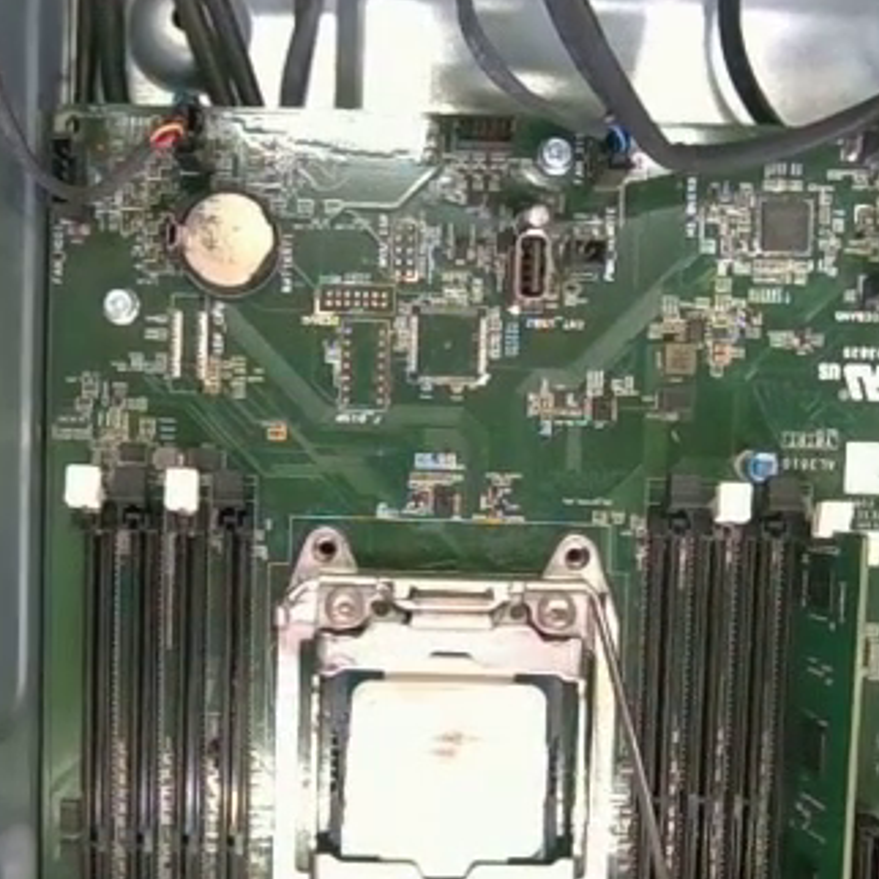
breadth of the cpu located at 451,779 - 0.046 m
camera range to the cpu located at 451,779 - 0.239 m
